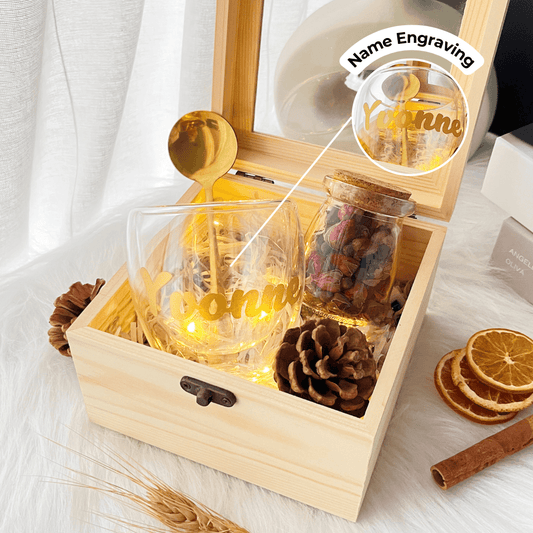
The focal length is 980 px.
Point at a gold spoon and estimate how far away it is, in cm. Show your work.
Location: (204, 159)
Edges: (198, 111), (216, 291)
Size in the image = sqrt((216 - 198)^2 + (291 - 111)^2) = 181 px
Real size ≈ 10.2 cm
Distance = focal length * real size / size in the image = 980 * 10.2 / 181 = 55.2 cm
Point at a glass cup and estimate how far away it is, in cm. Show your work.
Location: (217, 279)
Edges: (129, 255), (299, 301)
Size in the image = sqrt((299 - 129)^2 + (301 - 255)^2) = 176 px
Real size ≈ 8.7 cm
Distance = focal length * real size / size in the image = 980 * 8.7 / 176 = 48.4 cm
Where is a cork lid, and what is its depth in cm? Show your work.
Location: (371, 184)
Edges: (333, 173), (410, 196)
Size in the image = sqrt((410 - 333)^2 + (196 - 173)^2) = 80 px
Real size ≈ 4.2 cm
Distance = focal length * real size / size in the image = 980 * 4.2 / 80 = 51.5 cm
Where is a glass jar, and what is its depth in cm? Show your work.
Location: (354, 250)
Edges: (342, 322), (366, 176)
Size in the image = sqrt((366 - 342)^2 + (322 - 176)^2) = 148 px
Real size ≈ 7.9 cm
Distance = focal length * real size / size in the image = 980 * 7.9 / 148 = 52.3 cm
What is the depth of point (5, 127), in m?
0.589
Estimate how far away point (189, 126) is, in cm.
54.8
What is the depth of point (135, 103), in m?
0.732
